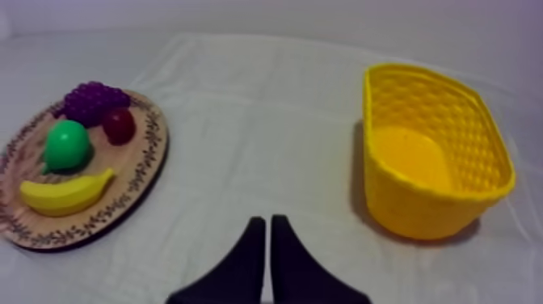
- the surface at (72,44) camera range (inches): 24.6
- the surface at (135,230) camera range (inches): 12.4
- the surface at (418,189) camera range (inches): 10.0
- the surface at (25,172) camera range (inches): 13.8
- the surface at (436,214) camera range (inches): 10.7
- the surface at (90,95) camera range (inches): 15.9
